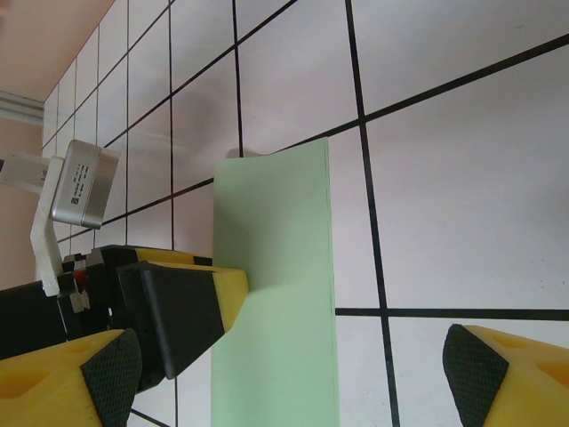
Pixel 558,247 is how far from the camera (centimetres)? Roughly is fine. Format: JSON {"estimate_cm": 13}
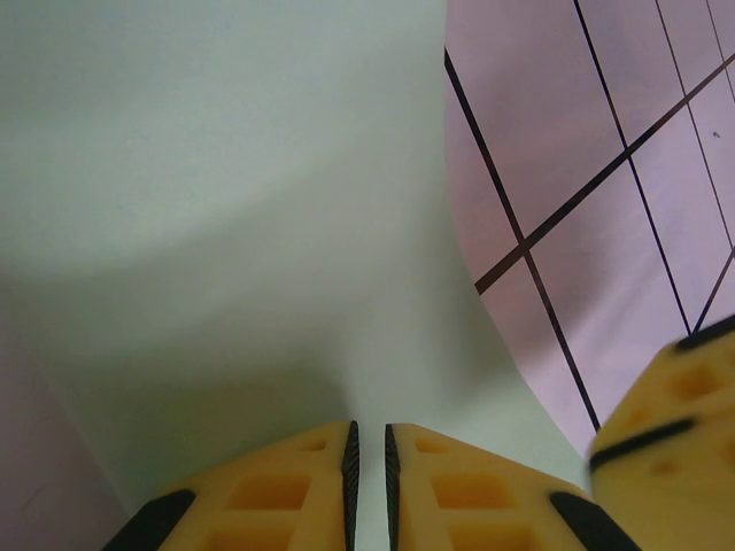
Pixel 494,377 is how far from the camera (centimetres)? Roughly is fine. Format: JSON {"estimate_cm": 13}
